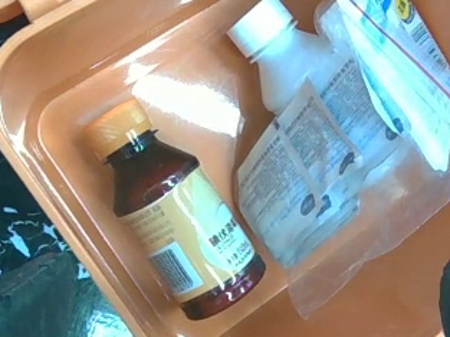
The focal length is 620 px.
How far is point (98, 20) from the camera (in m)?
0.21
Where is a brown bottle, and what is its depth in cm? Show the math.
Pixel: (170, 208)
Edge pixels: (106, 113), (236, 301)
Span in the image = √((236 - 106)² + (301 - 113)²) = 229 px
Real span ≈ 9.9 cm
Distance = focal length × real span / span in the image = 620 × 9.9 / 229 = 26.8 cm
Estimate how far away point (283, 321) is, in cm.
29.7
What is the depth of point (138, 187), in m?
0.26
